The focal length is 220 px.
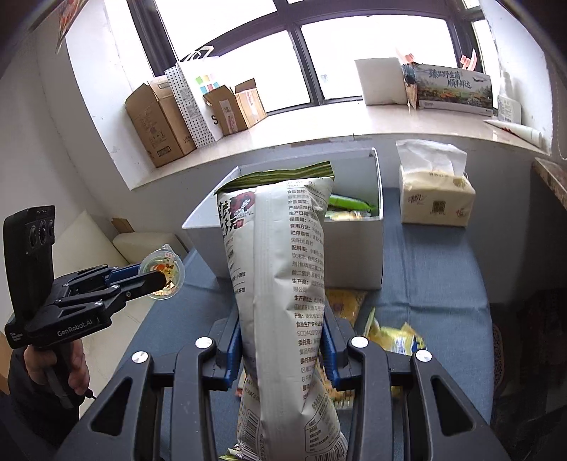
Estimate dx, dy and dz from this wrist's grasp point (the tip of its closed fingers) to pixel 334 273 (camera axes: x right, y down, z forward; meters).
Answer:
(0.071, 0.000, 0.149)

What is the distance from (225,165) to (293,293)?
21.15 inches

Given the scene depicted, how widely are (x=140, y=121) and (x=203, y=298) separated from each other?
2.884 ft

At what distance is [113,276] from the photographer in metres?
0.17

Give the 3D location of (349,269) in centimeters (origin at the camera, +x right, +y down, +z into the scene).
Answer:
(8.7, 2.9, 26.2)

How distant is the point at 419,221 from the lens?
0.32 meters

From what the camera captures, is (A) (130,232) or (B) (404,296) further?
(A) (130,232)

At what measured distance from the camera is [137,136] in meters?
0.77

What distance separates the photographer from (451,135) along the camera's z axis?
291mm

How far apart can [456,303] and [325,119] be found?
57.4cm

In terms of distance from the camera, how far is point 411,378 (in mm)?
59

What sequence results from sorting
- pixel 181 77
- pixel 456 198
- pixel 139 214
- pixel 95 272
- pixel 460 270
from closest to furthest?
pixel 95 272 → pixel 460 270 → pixel 456 198 → pixel 181 77 → pixel 139 214

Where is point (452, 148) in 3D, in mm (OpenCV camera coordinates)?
(279, -156, 242)

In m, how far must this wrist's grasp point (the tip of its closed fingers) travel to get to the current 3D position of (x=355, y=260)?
0.15

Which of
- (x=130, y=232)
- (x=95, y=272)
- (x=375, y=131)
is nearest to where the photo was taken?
(x=95, y=272)

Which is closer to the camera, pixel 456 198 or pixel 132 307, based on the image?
pixel 456 198

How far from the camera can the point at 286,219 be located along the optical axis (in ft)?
0.33

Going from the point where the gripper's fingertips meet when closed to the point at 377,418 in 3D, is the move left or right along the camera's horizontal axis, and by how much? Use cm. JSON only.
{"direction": "right", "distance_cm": 2.6}

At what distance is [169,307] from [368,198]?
1.430 ft

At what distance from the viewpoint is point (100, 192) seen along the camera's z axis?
0.90 metres

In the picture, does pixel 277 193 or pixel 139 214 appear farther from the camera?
pixel 139 214

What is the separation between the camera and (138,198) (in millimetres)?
806

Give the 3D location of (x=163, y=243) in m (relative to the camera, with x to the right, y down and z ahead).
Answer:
(-0.488, -0.008, 0.833)

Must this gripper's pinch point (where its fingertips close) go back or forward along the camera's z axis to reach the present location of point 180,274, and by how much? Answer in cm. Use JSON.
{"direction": "forward", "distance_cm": 5.9}

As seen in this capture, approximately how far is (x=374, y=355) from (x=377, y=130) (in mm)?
449

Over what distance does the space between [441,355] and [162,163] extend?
44.37 inches

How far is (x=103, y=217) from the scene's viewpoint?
105.4cm
